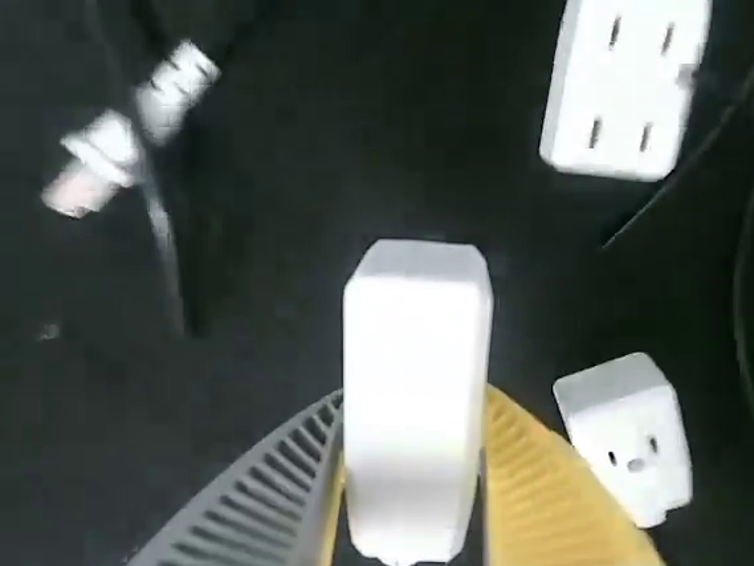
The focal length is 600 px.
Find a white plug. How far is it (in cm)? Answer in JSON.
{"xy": [162, 109], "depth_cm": 15.3}
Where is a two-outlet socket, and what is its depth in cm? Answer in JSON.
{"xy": [623, 86], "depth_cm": 13.9}
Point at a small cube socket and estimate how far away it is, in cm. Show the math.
Pixel: (626, 431)
Edge pixels: (604, 364), (660, 522)
Size in pixels = √((660 - 604)² + (522 - 364)²) = 168 px
Real size ≈ 5.2 cm
Depth = focal length · real size / size in pixels = 600 · 5.2 / 168 = 18.6 cm
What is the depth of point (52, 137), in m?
0.167
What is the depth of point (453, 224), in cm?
17.2
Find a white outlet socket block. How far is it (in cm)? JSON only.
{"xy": [414, 452], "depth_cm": 10.3}
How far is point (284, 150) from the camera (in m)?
0.166
